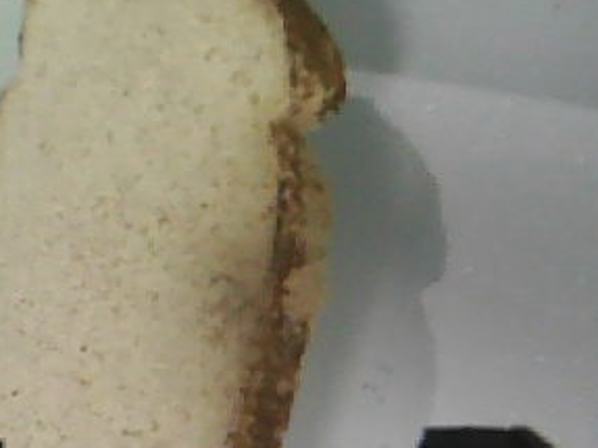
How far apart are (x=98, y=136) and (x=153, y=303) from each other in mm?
38

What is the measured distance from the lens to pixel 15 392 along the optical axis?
212mm

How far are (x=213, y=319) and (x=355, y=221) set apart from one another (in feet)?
0.140

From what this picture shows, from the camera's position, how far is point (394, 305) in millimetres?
200

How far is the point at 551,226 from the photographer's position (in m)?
0.184

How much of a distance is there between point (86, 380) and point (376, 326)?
2.27 inches

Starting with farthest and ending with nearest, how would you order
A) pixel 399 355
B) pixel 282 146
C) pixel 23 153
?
pixel 23 153 > pixel 399 355 > pixel 282 146

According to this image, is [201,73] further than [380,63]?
No

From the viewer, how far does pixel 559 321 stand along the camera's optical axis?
7.12 inches

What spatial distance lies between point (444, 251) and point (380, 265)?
0.014 meters

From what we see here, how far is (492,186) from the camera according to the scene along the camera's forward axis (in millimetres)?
191

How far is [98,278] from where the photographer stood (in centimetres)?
19.9

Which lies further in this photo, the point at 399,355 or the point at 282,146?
the point at 399,355

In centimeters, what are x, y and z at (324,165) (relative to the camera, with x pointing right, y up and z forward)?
(0.5, 1.2, 21.3)

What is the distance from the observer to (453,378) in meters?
0.191

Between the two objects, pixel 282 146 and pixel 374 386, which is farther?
pixel 374 386

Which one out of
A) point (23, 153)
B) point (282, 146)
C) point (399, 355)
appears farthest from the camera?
point (23, 153)

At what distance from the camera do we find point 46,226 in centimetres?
21.2

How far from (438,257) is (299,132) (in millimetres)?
39

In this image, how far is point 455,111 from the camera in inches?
7.75

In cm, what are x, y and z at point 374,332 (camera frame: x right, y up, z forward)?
(1.4, -2.1, 20.2)

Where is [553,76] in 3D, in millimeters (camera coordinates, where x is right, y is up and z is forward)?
(44, 26, 186)
